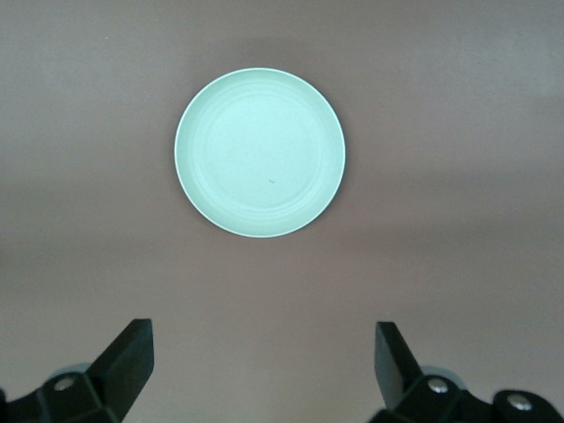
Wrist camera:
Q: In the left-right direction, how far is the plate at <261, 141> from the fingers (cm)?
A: left: 2.9
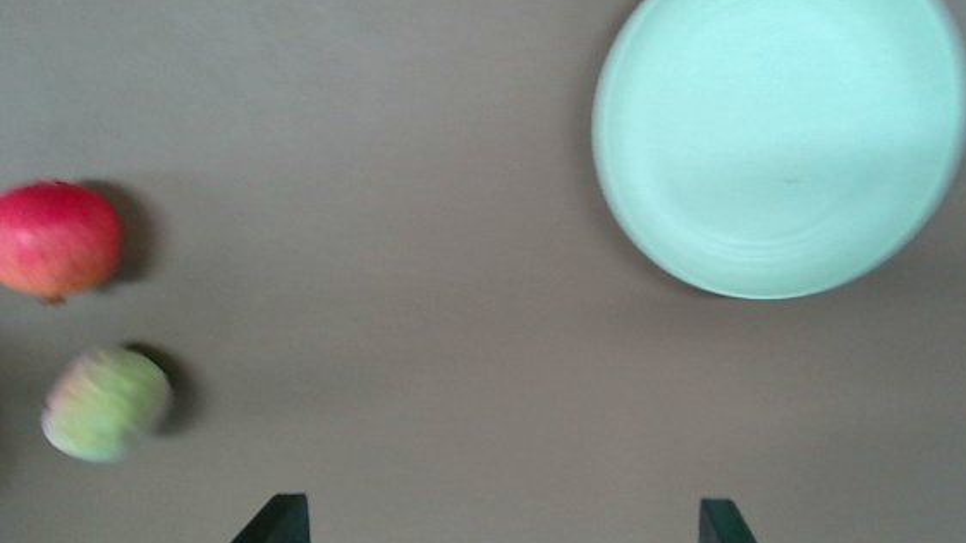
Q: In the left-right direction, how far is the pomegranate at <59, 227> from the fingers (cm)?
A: left: 30.3
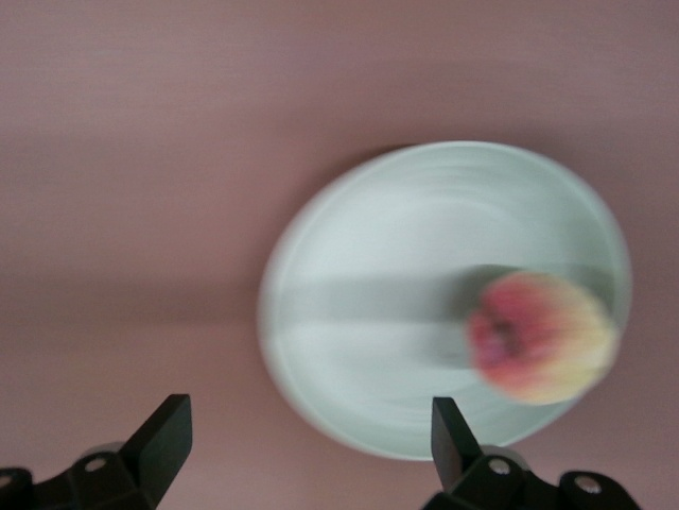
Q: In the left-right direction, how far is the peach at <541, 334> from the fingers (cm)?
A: right: 12.0
